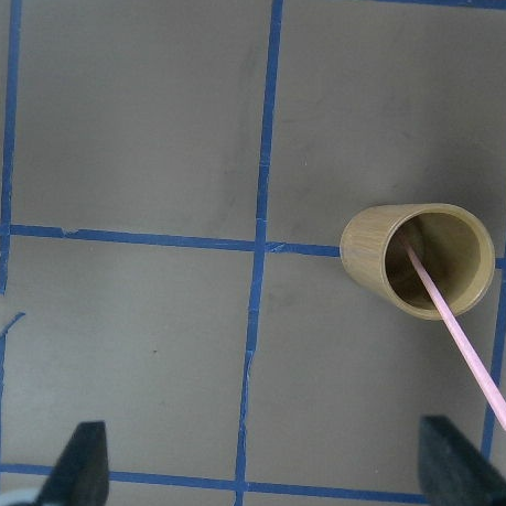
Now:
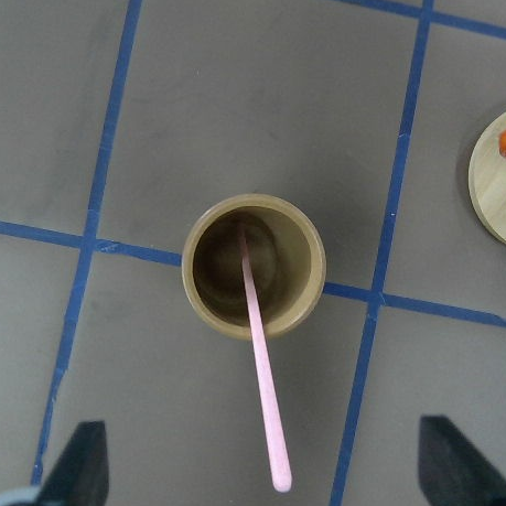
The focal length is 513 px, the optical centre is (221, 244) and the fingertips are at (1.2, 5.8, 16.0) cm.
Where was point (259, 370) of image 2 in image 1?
[460, 344]
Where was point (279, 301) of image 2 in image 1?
[445, 282]
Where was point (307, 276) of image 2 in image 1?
[474, 262]
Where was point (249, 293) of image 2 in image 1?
[425, 280]
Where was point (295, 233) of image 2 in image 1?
[461, 228]
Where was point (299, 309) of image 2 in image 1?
[475, 290]
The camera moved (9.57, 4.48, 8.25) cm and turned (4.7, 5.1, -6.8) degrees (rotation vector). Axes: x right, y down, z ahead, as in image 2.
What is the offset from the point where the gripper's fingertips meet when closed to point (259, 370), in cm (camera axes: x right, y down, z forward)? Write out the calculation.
In image 1: (460, 344)
Lens distortion: small
Corrected for the turn = (460, 344) rotated by (-4.7, -5.1, 6.8) degrees = (395, 409)
Shift in x = 395 - 259 = 136 px
Pixels from centre = 395 - 221 = 174 px
Depth = (focal length · move right - pixels from centre · move ahead) / shift = (513 · 9.57 - 174 · 8.25) / 136 = (4909.41 - 1435.5) / 136 = 3473.91 / 136 = 25.5 cm
Right of the camera = (x - centre x) · depth / focal length = (259 - 221) · 25.5 / 513 = 1.9 cm
Down from the camera = (y - centre y) · depth / focal length = (370 - 244) · 25.5 / 513 = 6.3 cm
From the fingertips = (right, down, depth) - fingertips = (1.9, 6.3, 25.5) - (1.2, 5.8, 16.0) = (0.7, 0.5, 9.5) cm
Between the fingers? no
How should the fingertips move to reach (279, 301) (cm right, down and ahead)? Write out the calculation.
In image 1: (445, 282)
Lens distortion: small
Corrected for the turn = (445, 282) rotated by (-4.7, -5.1, 6.8) degrees = (386, 346)
Shift in x = 386 - 279 = 107 px
Pixels from centre = 386 - 221 = 165 px
Depth = (focal length · move right - pixels from centre · move ahead) / shift = (513 · 9.57 - 165 · 8.25) / 107 = (4909.41 - 1361.25) / 107 = 3548.16 / 107 = 33.2 cm
Right of the camera = (x - centre x) · depth / focal length = (279 - 221) · 33.2 / 513 = 3.8 cm
Down from the camera = (y - centre y) · depth / focal length = (301 - 244) · 33.2 / 513 = 3.7 cm
From the fingertips = (right, down, depth) - fingertips = (3.8, 3.7, 33.2) - (1.2, 5.8, 16.0) = (2.6, -2.1, 17.2) cm
Between the fingers? no
